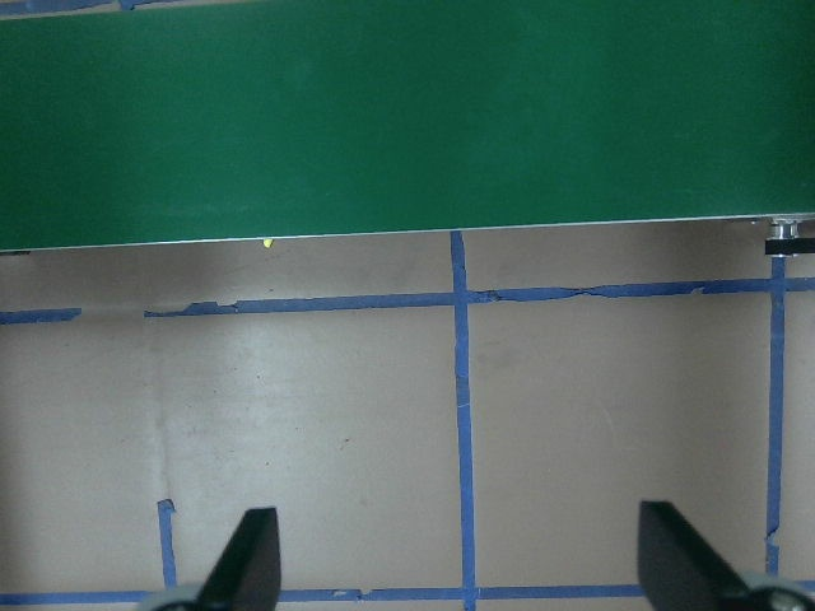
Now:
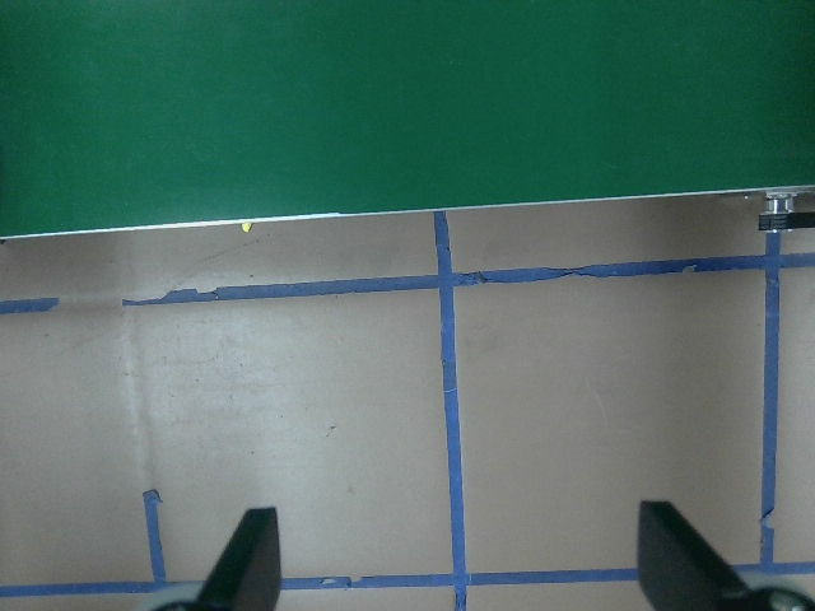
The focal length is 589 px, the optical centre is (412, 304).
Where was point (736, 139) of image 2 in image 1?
[745, 167]
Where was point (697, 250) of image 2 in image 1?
[705, 272]
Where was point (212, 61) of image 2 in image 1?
[242, 84]
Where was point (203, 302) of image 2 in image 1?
[222, 314]
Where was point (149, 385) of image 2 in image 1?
[167, 395]
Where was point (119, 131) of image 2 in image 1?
[150, 149]
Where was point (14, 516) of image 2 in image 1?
[28, 523]
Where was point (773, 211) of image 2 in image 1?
[779, 237]
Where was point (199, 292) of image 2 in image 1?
[219, 304]
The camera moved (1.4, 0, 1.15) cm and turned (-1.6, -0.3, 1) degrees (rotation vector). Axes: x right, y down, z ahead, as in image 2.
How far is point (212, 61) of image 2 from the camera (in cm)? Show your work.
In image 1: (242, 84)
Lens distortion: small
Corrected for the turn = (242, 84) rotated by (1.6, 0.3, -1) degrees = (240, 68)
Disparity in x = 240 - 212 = 28 px
Pixels from centre = 240 - 412 = -172 px
Depth = (focal length * move right - pixels from centre * move ahead) / disparity = (589 * 1.4 - (-172) * 1.15) / 28 = (824.6 - (-197.8)) / 28 = 1022.4 / 28 = 36.5 cm
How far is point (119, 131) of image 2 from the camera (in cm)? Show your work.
In image 1: (150, 149)
Lens distortion: small
Corrected for the turn = (150, 149) rotated by (1.6, 0.3, -1) degrees = (149, 136)
Disparity in x = 149 - 119 = 30 px
Pixels from centre = 149 - 412 = -263 px
Depth = (focal length * move right - pixels from centre * move ahead) / disparity = (589 * 1.4 - (-263) * 1.15) / 30 = (824.6 - (-302.45)) / 30 = 1127.05 / 30 = 37.6 cm
